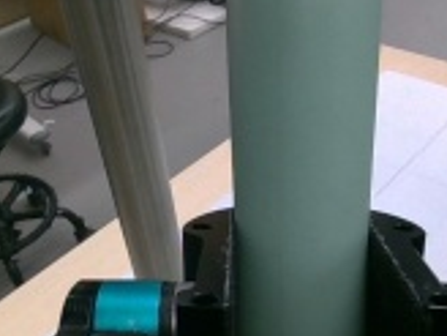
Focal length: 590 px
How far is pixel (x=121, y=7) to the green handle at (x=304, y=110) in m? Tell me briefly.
Approximately 0.08 metres.
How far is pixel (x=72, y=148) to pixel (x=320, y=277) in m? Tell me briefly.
Approximately 1.89 metres.
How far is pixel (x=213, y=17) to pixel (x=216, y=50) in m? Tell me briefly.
Approximately 0.22 metres.
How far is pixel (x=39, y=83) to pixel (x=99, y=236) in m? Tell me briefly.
Approximately 1.78 metres.
